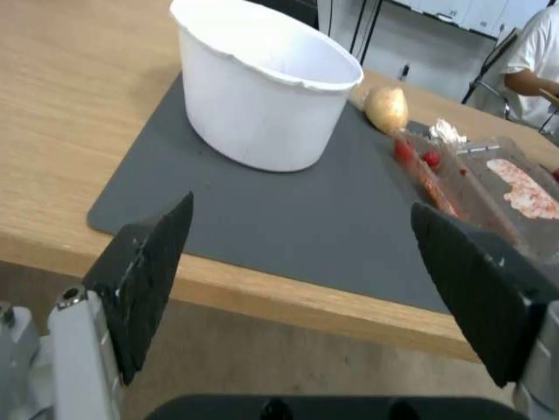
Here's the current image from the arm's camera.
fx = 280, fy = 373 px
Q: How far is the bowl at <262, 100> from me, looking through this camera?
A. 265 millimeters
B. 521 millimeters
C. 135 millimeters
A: A
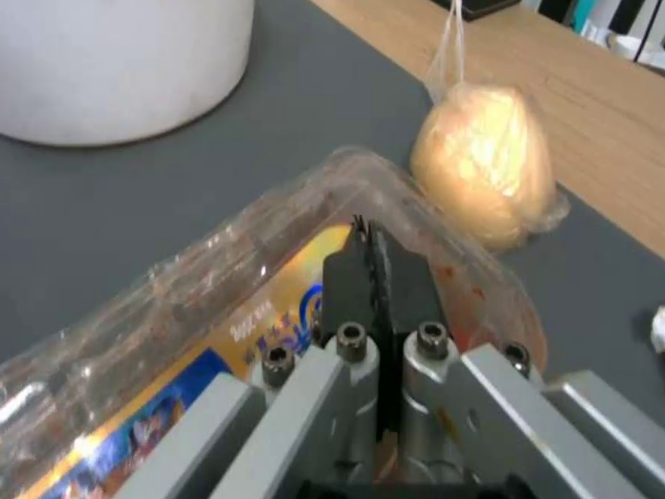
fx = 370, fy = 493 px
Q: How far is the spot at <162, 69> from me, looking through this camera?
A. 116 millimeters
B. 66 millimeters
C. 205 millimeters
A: C
